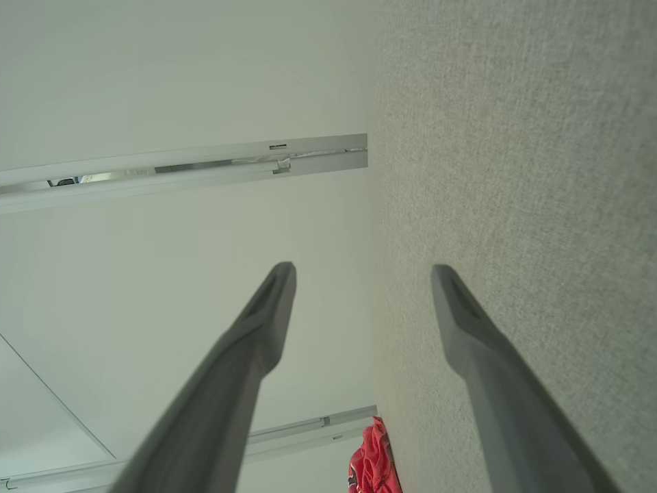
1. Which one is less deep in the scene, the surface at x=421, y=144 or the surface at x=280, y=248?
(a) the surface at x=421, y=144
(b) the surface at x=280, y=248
a
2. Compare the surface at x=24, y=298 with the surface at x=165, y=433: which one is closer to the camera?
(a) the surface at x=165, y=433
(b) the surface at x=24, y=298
a
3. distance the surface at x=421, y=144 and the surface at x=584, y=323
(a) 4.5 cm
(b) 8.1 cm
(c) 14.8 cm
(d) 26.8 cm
c
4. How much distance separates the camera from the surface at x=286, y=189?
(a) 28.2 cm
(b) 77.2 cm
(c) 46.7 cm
b
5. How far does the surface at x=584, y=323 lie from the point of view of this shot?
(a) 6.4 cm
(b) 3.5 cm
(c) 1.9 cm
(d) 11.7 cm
d
